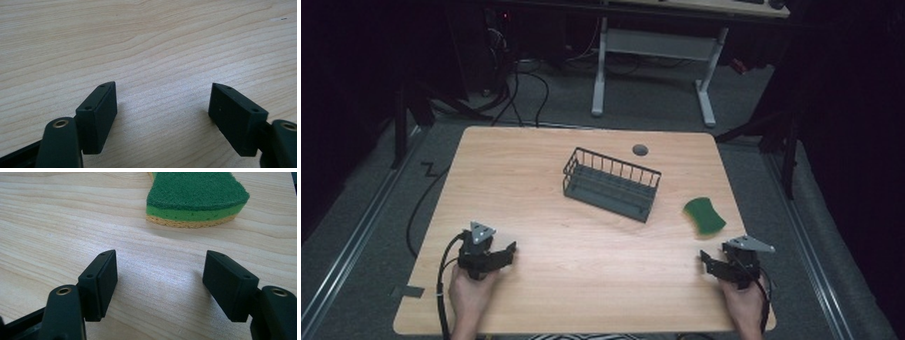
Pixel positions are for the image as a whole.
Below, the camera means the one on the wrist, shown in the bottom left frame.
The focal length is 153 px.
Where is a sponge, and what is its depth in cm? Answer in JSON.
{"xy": [195, 198], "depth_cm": 11.1}
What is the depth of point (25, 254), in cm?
11.9
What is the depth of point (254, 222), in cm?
13.6
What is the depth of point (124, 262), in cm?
11.6
